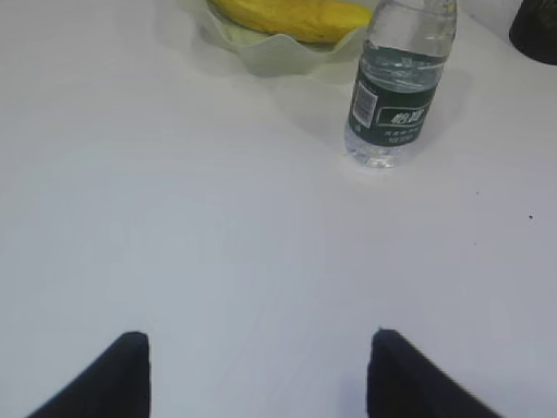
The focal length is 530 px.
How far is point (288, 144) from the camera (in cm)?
46.7
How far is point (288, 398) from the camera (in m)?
0.338
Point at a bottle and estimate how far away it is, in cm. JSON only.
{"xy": [398, 76], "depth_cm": 37.4}
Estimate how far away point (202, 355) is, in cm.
35.5
